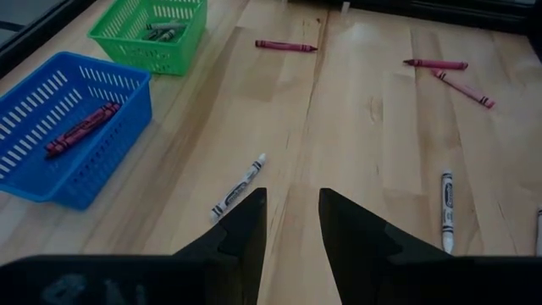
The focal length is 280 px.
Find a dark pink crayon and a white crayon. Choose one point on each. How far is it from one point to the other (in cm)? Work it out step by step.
Dark pink crayon: pixel (471, 92), depth: about 36.3 cm
White crayon: pixel (246, 179), depth: about 27.3 cm
Offset in the image plane: about 31.1 cm
Depth offset = 36.3 - 27.3 = 9.0 cm
Straight-line distance = sqrt(offset in the image plane^2 + depth offset^2) = sqrt(31.1^2 + 9.0^2) = 32.4 cm
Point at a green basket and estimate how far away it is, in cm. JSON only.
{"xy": [147, 58], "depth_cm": 33.6}
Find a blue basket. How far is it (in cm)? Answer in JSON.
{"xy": [78, 81], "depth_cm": 30.8}
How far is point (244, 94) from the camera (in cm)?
34.9
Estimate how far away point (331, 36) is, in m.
0.43
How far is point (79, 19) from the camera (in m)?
0.43
